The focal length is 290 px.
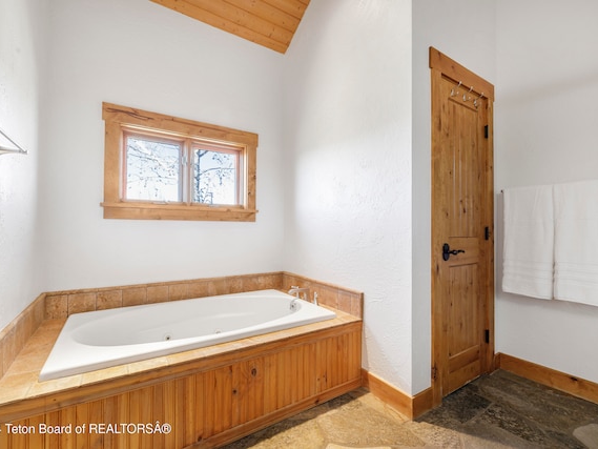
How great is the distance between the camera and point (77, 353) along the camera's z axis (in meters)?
1.37

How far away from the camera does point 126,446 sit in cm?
125

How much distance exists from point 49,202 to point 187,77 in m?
1.42

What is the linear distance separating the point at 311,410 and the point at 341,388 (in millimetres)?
264

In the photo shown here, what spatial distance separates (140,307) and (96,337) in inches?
12.9

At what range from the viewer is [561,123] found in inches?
76.5

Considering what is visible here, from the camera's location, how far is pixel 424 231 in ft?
5.67

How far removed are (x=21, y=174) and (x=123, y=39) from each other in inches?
53.0

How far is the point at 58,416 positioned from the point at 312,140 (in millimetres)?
2328

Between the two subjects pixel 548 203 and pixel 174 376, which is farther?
pixel 548 203

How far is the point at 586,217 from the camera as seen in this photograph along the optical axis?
5.80 ft

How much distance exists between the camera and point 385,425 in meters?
1.59

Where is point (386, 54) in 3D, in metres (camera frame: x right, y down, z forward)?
(0.56, -1.09, 1.84)

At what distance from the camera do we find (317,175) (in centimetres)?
249

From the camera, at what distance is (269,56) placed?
2899mm

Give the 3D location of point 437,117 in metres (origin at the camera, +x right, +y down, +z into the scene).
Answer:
(0.87, -0.67, 1.81)

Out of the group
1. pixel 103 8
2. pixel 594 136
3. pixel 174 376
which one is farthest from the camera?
pixel 103 8

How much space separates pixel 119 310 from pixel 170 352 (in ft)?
2.94

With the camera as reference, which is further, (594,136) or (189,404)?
(594,136)

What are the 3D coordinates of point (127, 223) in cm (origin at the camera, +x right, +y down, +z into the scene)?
(-132, -1, 222)

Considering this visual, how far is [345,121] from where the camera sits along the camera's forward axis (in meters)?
2.18

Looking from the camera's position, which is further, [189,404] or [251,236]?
[251,236]

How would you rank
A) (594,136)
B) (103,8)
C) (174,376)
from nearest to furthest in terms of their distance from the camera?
(174,376) → (594,136) → (103,8)
